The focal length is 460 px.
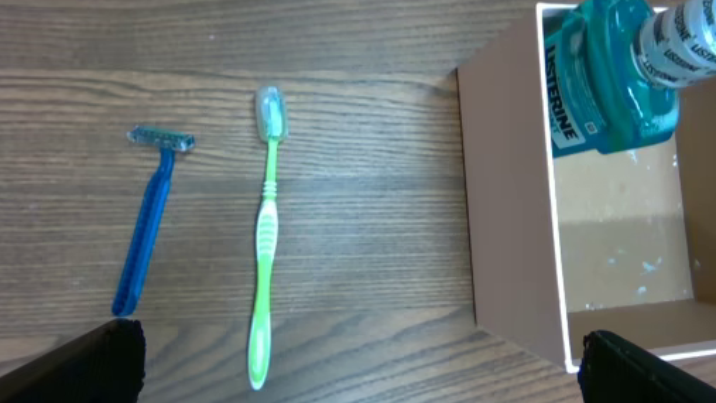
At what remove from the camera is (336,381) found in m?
0.301

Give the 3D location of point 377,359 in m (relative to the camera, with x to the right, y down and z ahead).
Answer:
(0.013, 0.104, 0.307)

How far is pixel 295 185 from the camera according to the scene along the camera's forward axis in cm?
30.2

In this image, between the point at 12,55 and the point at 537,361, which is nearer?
the point at 12,55

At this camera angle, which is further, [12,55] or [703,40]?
[12,55]

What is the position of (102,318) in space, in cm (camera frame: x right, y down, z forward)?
(-15.3, 7.0, 27.6)

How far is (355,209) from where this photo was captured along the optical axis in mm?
309

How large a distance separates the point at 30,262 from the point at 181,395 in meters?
0.119

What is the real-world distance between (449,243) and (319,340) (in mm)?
109

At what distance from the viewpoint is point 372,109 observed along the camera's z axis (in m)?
0.315

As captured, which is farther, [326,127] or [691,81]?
[326,127]

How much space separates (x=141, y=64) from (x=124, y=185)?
0.078 m

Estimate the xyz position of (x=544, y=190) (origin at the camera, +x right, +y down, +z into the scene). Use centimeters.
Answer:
(9.3, -0.6, 22.8)

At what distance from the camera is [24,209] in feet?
0.889

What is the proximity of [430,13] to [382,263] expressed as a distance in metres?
0.182

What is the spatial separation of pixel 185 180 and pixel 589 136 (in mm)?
231

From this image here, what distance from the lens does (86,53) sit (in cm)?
28.1

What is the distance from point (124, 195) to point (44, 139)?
58 mm

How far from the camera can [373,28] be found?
12.51 inches

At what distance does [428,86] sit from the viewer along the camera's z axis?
32.3 cm

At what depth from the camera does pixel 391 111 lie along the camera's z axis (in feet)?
1.041

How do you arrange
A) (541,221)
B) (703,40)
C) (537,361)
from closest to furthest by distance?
(703,40)
(541,221)
(537,361)

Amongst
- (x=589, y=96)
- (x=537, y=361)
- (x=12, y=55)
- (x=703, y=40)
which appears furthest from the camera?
(x=537, y=361)
